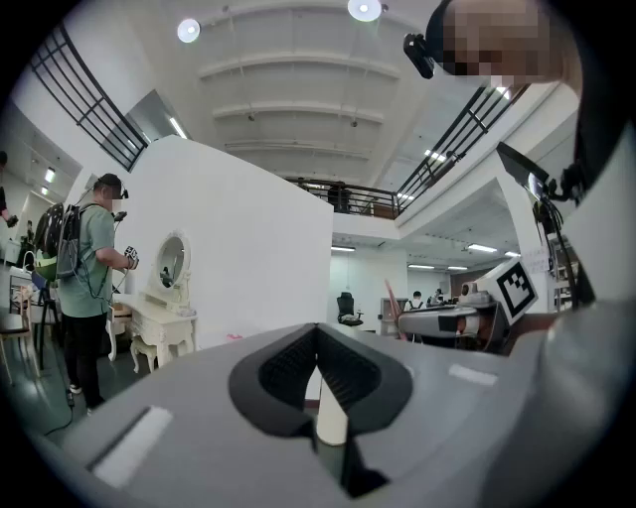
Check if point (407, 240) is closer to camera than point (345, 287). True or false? True
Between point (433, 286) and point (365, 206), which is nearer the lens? Point (365, 206)
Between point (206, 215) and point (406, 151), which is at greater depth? Point (406, 151)
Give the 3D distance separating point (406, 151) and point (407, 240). Around 12.6 feet
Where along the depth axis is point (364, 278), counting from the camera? Around 13.8 feet
